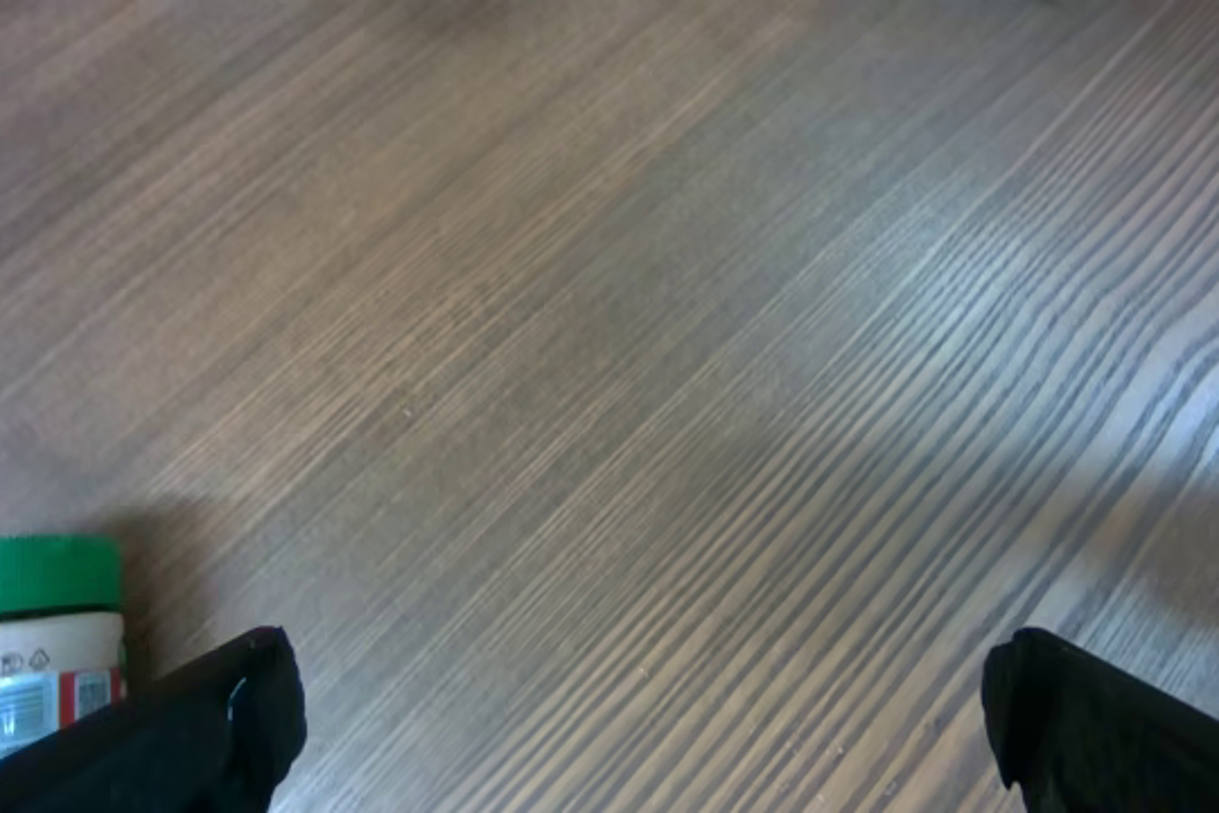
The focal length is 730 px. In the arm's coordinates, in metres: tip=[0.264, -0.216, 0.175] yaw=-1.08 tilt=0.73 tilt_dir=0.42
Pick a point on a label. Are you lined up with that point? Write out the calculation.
Label: at (28, 674)
Spot straight below the gripper: (616, 631)
Error right in the picture ≈ -0.167 m
Error up in the picture ≈ -0.012 m
Picture right, in the arm's axes = (cos(yaw), sin(yaw)) = (cos(-1.08), sin(-1.08)) = (0.471, -0.882)
Picture up, in the arm's axes = (-sin(yaw), cos(yaw)) = (0.882, 0.471)
Move = error right × picture right + error up × picture up = -0.167 × (0.471, -0.882) + (-0.012) × (0.882, 0.471) = (-0.089, 0.142) m
Target = tip + move = (0.264, -0.216) + (-0.089, 0.142) = (0.175, -0.074) m
Length of the move = √((-0.089)² + 0.142²) = 0.168 m
Lined up (within 0.02 m)? 0.168 ≥ 0.02, so no
